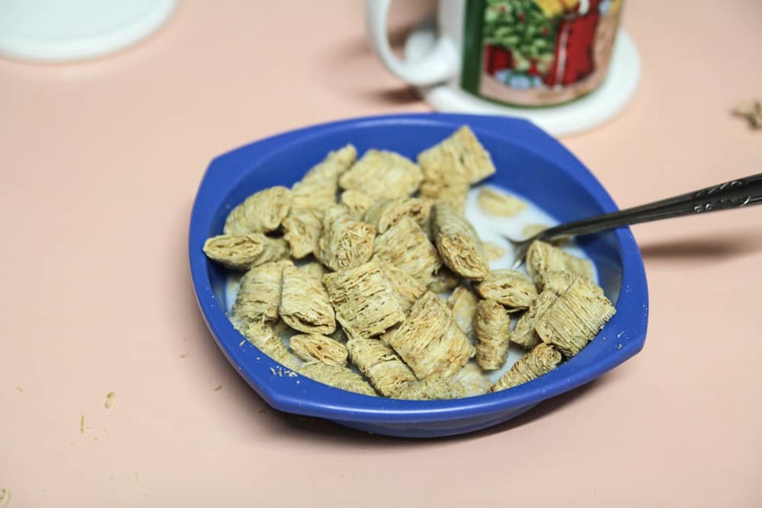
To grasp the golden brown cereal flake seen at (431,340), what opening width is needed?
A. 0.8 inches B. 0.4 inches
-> A
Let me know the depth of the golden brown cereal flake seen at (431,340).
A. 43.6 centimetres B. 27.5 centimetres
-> A
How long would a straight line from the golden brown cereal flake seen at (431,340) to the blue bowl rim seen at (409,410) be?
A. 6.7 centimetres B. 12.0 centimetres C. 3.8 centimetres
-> C
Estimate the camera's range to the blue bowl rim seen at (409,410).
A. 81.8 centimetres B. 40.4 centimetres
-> B
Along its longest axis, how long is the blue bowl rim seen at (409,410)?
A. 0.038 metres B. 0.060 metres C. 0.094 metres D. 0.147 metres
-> D
